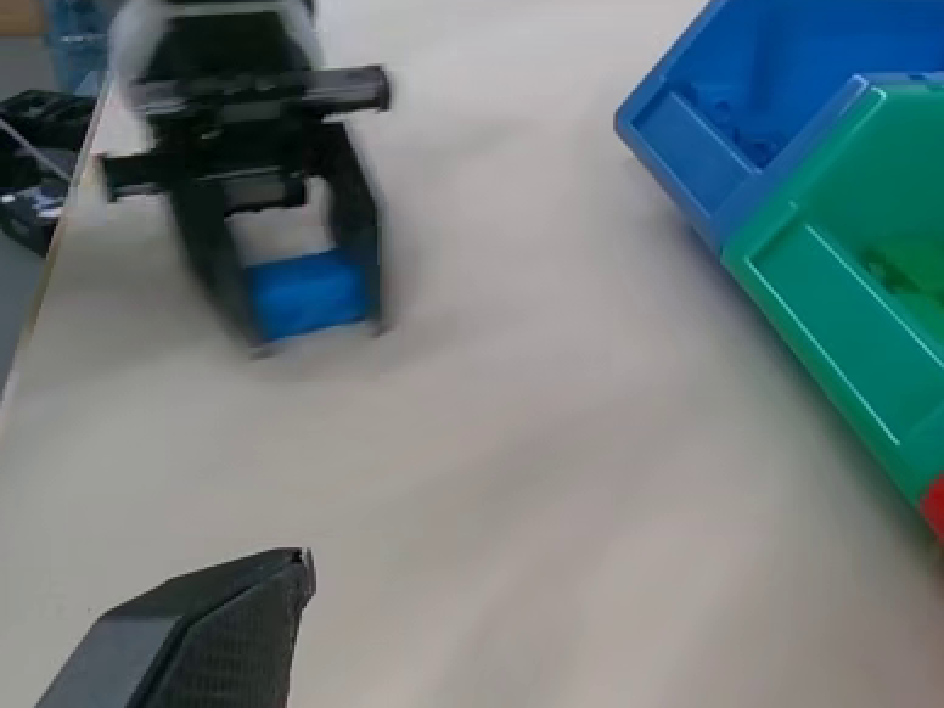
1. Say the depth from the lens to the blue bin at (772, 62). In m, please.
0.370m.
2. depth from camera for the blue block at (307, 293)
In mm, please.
279mm.
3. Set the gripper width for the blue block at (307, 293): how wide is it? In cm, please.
2.2cm.
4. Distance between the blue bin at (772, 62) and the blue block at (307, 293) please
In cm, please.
20.8cm.
